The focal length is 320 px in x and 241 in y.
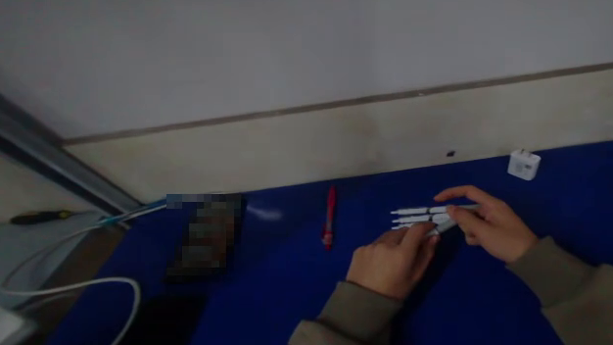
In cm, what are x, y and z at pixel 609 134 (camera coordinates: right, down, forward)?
(50.9, -7.6, 42.8)

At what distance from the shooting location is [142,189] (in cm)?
67.8

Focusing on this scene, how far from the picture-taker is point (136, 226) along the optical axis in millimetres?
659

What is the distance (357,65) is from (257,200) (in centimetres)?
34.4

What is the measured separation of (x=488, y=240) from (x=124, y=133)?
0.526m

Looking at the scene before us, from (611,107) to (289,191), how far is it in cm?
56.8

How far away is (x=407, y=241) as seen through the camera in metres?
0.350

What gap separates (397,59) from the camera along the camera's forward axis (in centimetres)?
38.1

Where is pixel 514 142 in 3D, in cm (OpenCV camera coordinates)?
(35.3, -6.3, 47.8)

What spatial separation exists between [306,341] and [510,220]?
0.822 feet

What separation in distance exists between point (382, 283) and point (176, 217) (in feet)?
1.328

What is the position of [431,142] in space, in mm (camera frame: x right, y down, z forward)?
(209, -63, 505)

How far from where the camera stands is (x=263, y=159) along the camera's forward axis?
57.8cm

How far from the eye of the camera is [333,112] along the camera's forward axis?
0.505 metres

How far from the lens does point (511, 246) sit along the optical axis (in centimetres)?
30.9

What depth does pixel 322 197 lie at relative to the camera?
21.56 inches

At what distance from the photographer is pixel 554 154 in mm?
470
